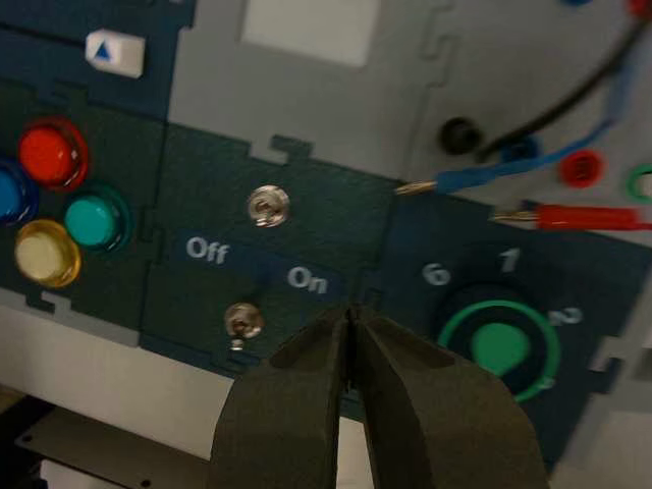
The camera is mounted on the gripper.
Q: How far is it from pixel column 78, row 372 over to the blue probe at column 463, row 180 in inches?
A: 12.4 inches
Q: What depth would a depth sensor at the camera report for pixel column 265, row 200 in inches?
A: 7.0 inches
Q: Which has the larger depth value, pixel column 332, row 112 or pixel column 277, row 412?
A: pixel column 332, row 112
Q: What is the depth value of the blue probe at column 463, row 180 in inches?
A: 6.0 inches
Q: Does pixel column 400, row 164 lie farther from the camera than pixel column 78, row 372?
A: no
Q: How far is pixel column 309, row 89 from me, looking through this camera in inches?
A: 6.5 inches
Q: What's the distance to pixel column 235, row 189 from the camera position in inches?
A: 7.1 inches
